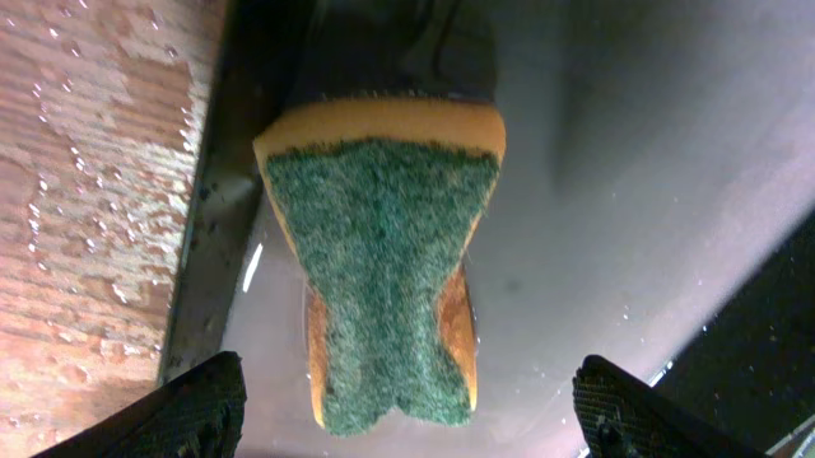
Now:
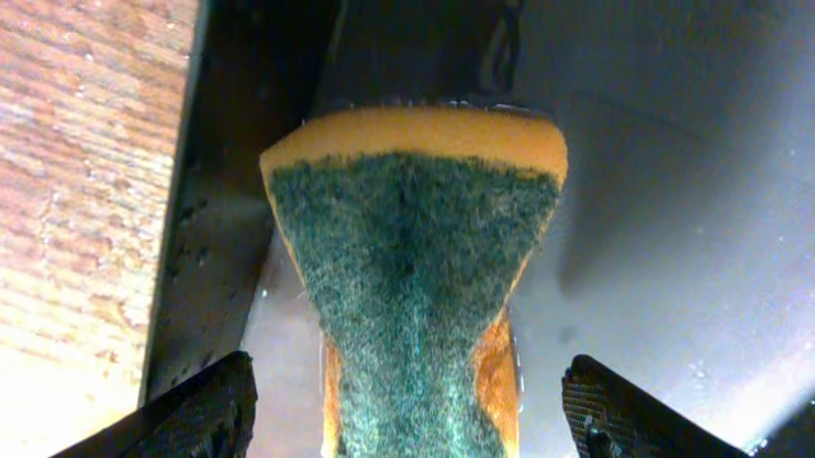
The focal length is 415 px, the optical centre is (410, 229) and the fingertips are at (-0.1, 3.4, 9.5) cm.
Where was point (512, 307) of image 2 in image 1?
[466, 260]
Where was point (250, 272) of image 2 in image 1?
[238, 244]
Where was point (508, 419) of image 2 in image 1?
[467, 356]
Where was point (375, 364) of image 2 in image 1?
[357, 313]
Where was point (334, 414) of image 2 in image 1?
[320, 362]
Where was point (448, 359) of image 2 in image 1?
[417, 305]
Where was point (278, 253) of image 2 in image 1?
[263, 224]
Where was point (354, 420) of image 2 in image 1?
[340, 363]
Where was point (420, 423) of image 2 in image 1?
[394, 365]
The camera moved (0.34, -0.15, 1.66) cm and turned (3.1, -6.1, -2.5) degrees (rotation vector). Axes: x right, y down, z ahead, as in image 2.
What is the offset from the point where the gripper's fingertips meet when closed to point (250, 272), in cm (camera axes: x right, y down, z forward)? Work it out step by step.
In image 1: (238, 244)
Lens distortion: small
Without the rotation = (238, 244) rotated by (-3.1, 6.1, 2.5) degrees = (286, 259)
Shift in x = 286 - 250 = 36 px
Pixels from centre = 286 - 410 = -124 px
Depth = (focal length · move right - pixels from centre · move ahead) / shift = (415 · 0.34 - (-124) · 1.66) / 36 = (141.1 - (-205.84)) / 36 = 346.94 / 36 = 9.6 cm
Right of the camera = (x - centre x) · depth / focal length = (250 - 410) · 9.6 / 415 = -3.7 cm
Down from the camera = (y - centre y) · depth / focal length = (272 - 229) · 9.6 / 415 = 1.0 cm
From the fingertips = (right, down, depth) - fingertips = (-3.7, 1.0, 9.6) - (-0.1, 3.4, 9.5) = (-3.6, -2.4, 0.1) cm
Between the fingers? no
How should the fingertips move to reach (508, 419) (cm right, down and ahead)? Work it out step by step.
In image 1: (467, 356)
Lens distortion: small
Without the rotation = (467, 356) rotated by (-3.1, 6.1, 2.5) degrees = (508, 387)
Shift in y = 387 - 419 = -32 px
Pixels from centre = 387 - 229 = 158 px
Depth = (focal length · move down - pixels from centre · move ahead) / shift = (415 · (-0.15) - 158 · 1.66) / (-32) = (-62.25 - 262.28) / (-32) = -324.53 / (-32) = 10.1 cm
Right of the camera = (x - centre x) · depth / focal length = (508 - 410) · 10.1 / 415 = 2.4 cm
Down from the camera = (y - centre y) · depth / focal length = (419 - 229) · 10.1 / 415 = 4.6 cm
From the fingertips = (right, down, depth) - fingertips = (2.4, 4.6, 10.1) - (-0.1, 3.4, 9.5) = (2.5, 1.2, 0.6) cm
Between the fingers? maybe
